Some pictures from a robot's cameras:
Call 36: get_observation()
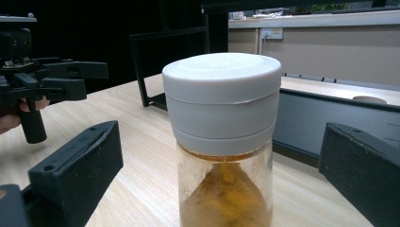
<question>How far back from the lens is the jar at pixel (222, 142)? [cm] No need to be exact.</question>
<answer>9 cm</answer>
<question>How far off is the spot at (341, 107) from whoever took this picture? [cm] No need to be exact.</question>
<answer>34 cm</answer>
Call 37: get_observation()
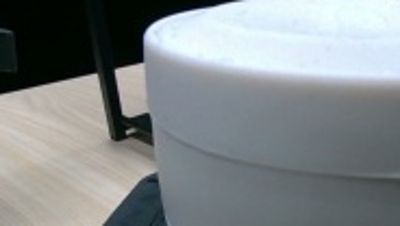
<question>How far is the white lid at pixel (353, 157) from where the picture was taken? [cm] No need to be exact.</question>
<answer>5 cm</answer>
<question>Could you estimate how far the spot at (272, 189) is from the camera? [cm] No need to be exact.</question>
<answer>5 cm</answer>
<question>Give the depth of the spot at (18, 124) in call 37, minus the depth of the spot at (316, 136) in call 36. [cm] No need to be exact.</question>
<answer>17 cm</answer>
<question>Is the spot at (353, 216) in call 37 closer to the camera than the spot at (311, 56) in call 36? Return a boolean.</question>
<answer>true</answer>
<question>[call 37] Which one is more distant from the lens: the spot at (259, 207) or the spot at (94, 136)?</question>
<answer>the spot at (94, 136)</answer>
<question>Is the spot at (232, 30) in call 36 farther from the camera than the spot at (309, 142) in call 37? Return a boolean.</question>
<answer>true</answer>
